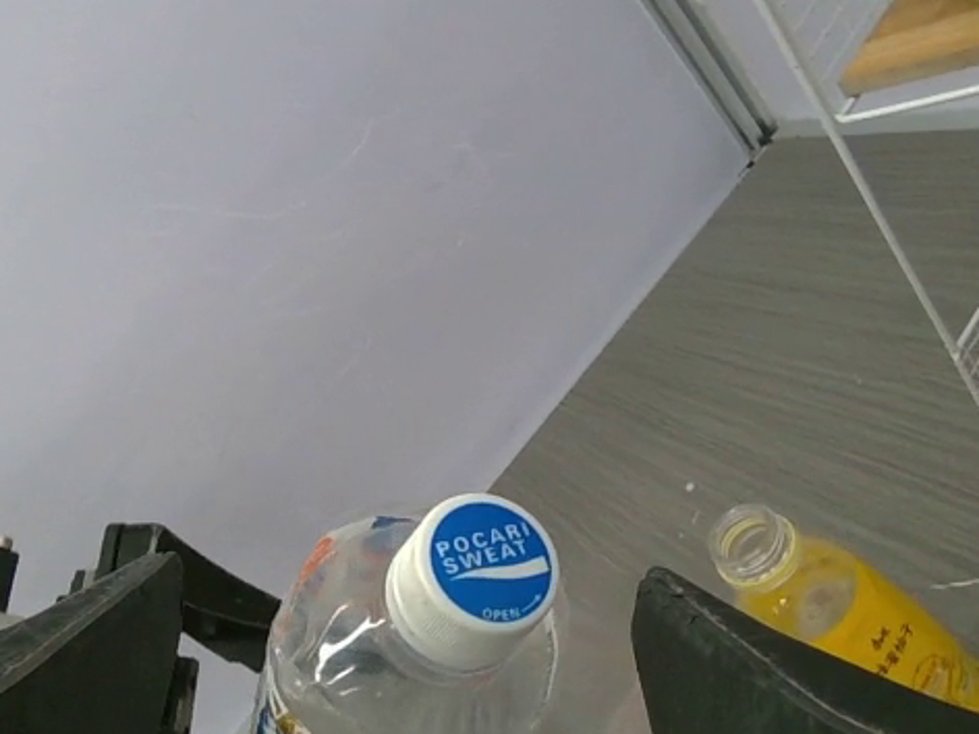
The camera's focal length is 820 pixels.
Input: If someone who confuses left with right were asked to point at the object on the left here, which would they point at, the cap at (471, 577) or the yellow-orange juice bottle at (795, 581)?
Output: The yellow-orange juice bottle.
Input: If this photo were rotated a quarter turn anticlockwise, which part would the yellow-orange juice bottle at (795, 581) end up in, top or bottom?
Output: Top.
